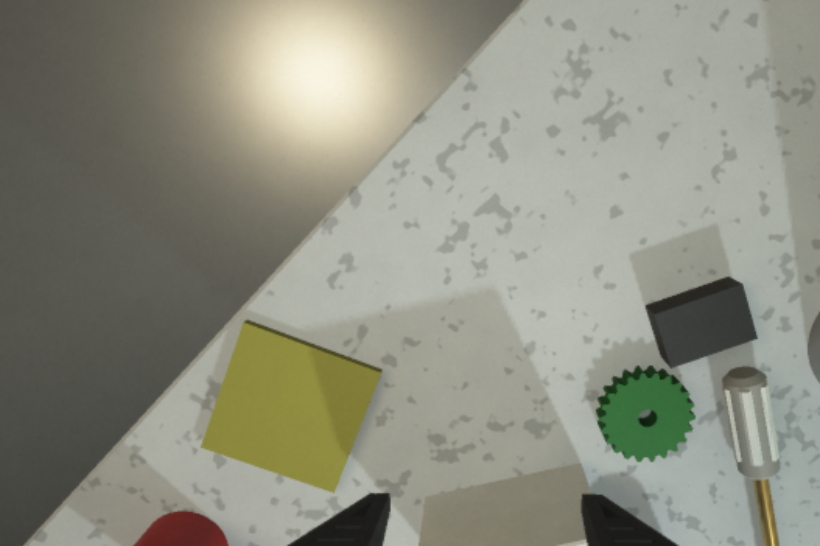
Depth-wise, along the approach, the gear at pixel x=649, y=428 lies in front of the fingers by 5.6 inches.
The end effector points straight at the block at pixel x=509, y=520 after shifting 0.3 inches right and 3.2 inches down.
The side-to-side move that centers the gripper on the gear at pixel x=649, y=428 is 2.9 inches right.
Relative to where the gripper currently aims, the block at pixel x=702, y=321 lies 3.7 inches right and 0.1 inches up.
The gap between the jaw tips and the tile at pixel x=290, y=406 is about 6.9 inches.
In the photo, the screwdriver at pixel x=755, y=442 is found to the right of the gripper.
